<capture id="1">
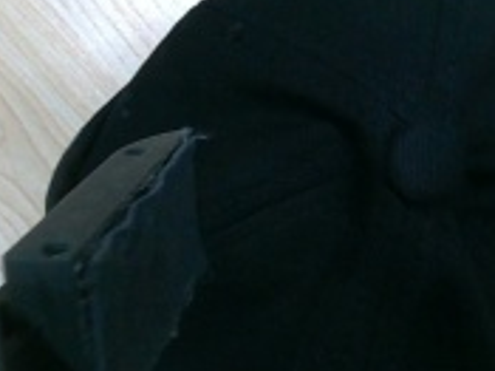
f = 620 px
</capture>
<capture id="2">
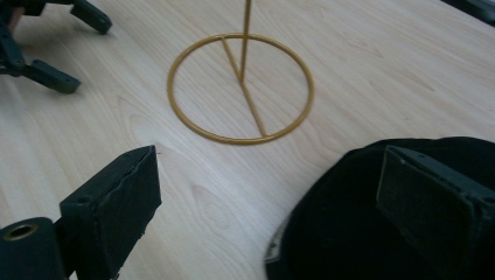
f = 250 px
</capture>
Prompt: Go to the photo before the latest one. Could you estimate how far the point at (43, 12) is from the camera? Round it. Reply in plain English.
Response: 25 centimetres.

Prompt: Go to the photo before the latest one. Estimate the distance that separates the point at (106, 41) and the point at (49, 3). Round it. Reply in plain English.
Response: Estimated: 3 centimetres.

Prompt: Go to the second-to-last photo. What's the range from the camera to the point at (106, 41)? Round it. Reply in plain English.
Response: I'd estimate 25 centimetres.

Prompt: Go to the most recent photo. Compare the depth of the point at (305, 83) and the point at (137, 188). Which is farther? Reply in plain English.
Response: It's the point at (305, 83).

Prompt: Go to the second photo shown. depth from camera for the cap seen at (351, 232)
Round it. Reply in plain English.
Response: About 15 centimetres.

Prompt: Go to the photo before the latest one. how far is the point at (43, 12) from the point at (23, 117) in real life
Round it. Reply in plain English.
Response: Estimated: 4 centimetres.

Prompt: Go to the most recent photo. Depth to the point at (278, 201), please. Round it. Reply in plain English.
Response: Around 21 centimetres.

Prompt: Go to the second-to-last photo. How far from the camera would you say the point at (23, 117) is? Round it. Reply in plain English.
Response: Its depth is about 25 centimetres.

